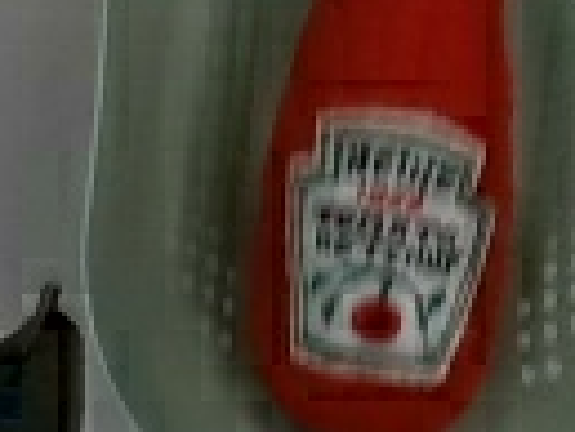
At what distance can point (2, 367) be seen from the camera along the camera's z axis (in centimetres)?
13.4

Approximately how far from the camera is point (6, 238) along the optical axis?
39.6 centimetres

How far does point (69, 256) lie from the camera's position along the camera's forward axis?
0.399 meters

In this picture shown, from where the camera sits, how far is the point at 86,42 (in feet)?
1.290

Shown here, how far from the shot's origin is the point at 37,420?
0.124m

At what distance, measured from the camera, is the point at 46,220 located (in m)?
0.397
